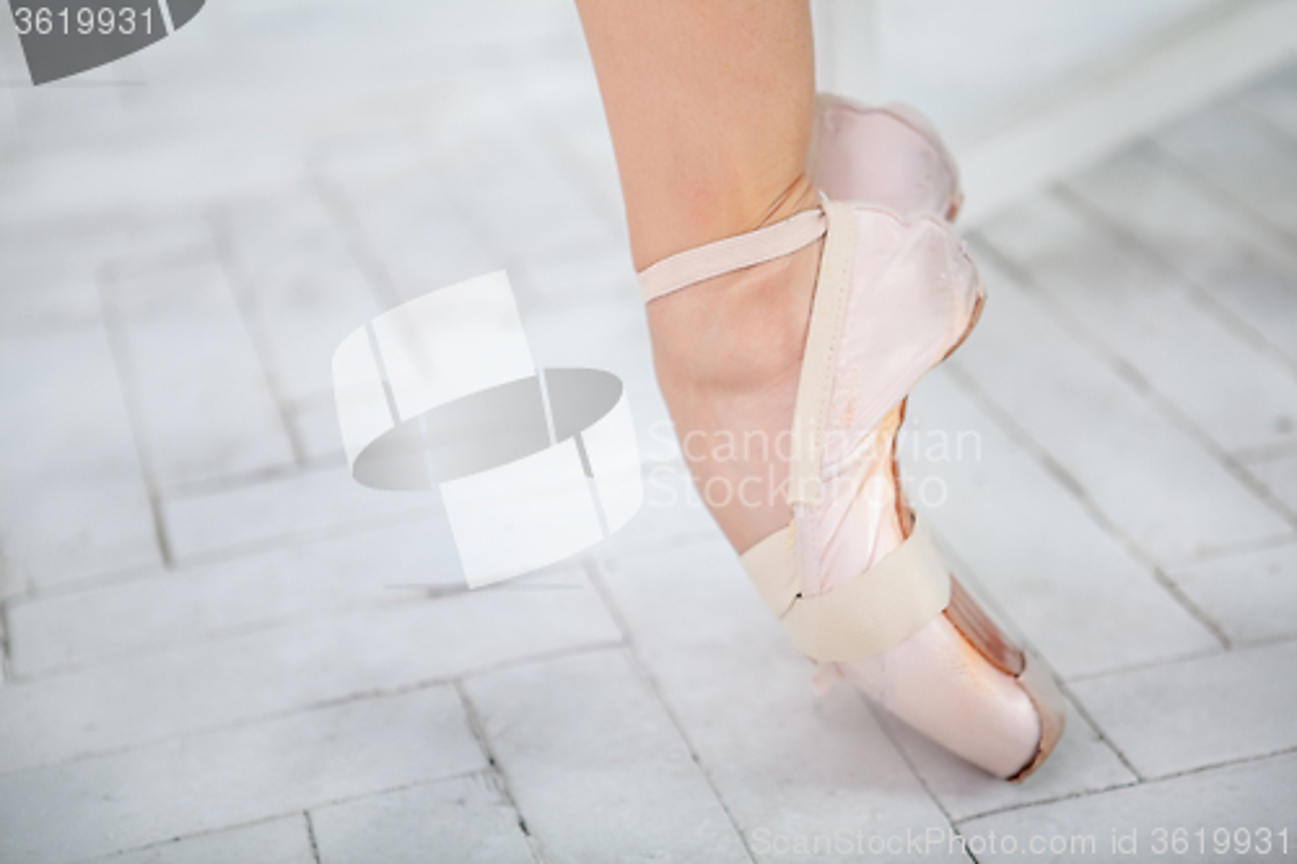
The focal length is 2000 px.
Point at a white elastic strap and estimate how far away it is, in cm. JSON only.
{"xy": [854, 600], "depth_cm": 66.9}
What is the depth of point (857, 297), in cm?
66.1
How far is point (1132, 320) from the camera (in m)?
0.970
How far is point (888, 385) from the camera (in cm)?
66.8
